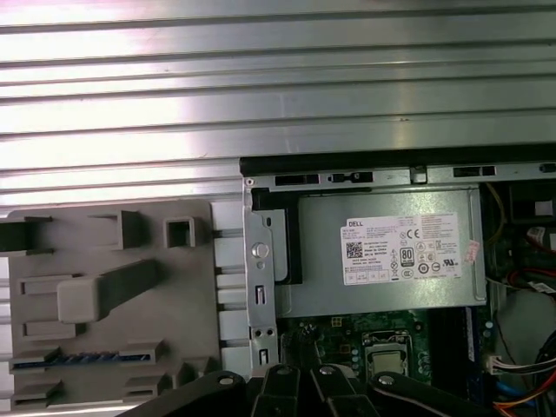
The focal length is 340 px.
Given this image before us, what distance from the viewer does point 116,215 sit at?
1.085 feet

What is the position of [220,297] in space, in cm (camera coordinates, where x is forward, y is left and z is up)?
(37.3, 6.3, -9.3)

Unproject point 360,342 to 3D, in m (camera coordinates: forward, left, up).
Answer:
(0.356, -0.085, -0.136)

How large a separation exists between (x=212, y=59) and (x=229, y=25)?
0.142 ft

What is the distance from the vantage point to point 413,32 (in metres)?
0.388

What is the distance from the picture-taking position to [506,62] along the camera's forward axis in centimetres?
39.0

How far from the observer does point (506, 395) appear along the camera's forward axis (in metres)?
0.333

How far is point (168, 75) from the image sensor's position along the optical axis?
0.380m

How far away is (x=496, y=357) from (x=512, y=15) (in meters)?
0.379

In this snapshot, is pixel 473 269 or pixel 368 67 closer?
pixel 473 269

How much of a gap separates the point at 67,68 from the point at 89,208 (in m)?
0.159

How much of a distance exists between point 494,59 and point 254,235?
1.223 ft

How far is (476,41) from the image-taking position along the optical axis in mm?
390

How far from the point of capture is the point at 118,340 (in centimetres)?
36.3

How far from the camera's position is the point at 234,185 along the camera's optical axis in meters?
0.378

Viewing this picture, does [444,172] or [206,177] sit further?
[206,177]

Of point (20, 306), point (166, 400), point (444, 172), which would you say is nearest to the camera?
point (166, 400)

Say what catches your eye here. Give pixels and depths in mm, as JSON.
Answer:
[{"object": "holder block", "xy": [114, 304], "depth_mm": 260}]
